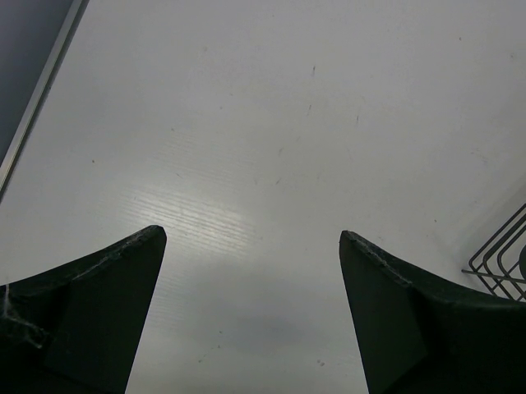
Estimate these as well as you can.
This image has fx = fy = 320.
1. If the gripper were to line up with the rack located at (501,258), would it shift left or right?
right
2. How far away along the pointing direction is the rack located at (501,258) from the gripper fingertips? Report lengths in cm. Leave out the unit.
11.6
